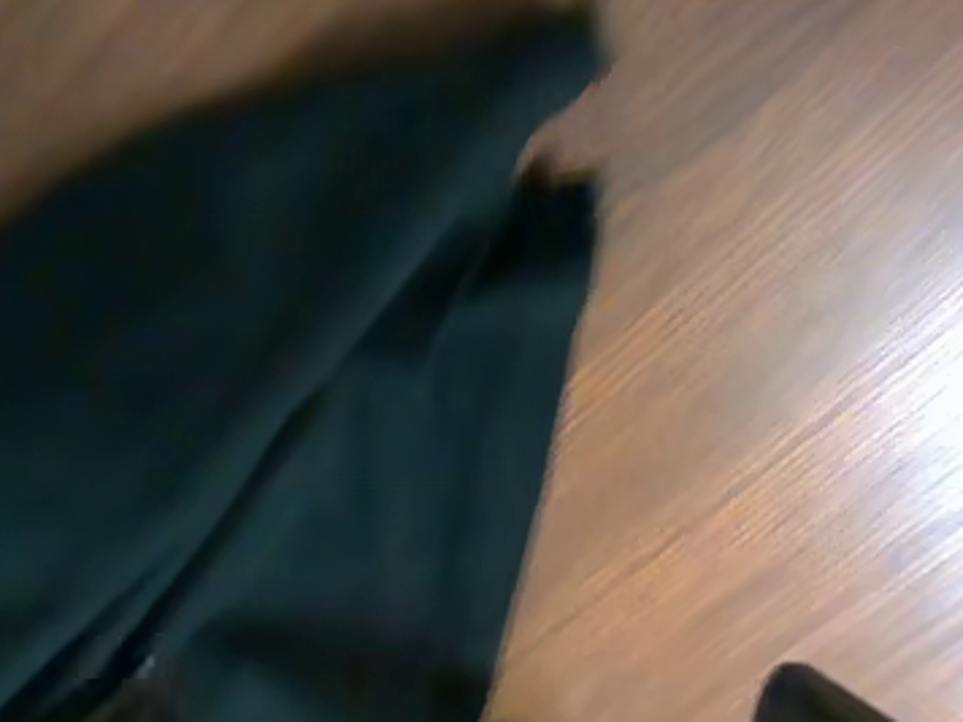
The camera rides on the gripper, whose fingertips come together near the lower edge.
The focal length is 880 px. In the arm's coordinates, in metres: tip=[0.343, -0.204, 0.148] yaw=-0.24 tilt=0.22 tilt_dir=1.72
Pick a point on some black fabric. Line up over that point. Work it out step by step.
Black fabric: pixel (144, 496)
Going straight down, the gripper lands at: (510, 385)
Error right in the image: about -0.109 m
Error up in the image: about -0.038 m
Image right, in the arm's axes = (cos(yaw), sin(yaw)) = (cos(-0.24), sin(-0.24)) = (0.971, -0.238)
Image up, in the arm's axes = (-sin(yaw), cos(yaw)) = (0.238, 0.971)
Move = error right * image right + error up * image up = -0.109 * (0.971, -0.238) + (-0.038) * (0.238, 0.971) = (-0.115, -0.011) m
Goal = tip + move = (0.343, -0.204) + (-0.115, -0.011) = (0.228, -0.215) m
Length of the move = sqrt((-0.115)^2 + (-0.011)^2) = 0.116 m
Already lined up (within 0.02 m)? 0.116 >= 0.02, so no
